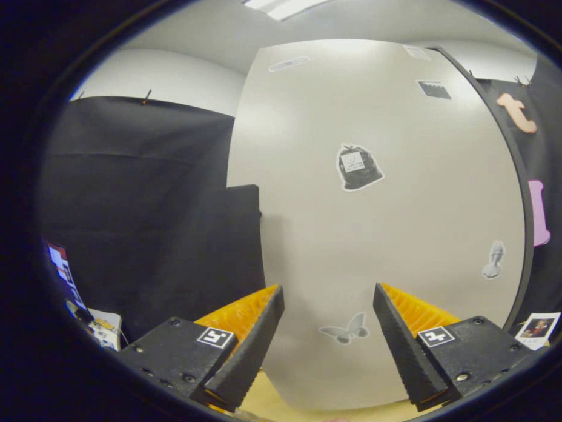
**Tell me how far into the scene the door seen at (384,232) sits, measured from the camera. Roughly is fine. Reply in plain English.**
Approximately 0.16 metres.

**Along the viewing direction, how far away is pixel (286,133)? Roughly is fine. Reply in plain English.**
Close to 0.21 metres.

**Can you tell how far pixel (375,149) is from the camera? Roughly is fine. Reply in plain English.**
Maybe 0.17 metres.

**distance from camera to pixel (437,217)? Roughly is fine. Reply in plain English.**
The depth is 0.14 metres.

**Work out how much farther pixel (376,76) lies from the camera than pixel (258,353) does. Roughly is fine. Reply in plain English.**
0.10 metres.

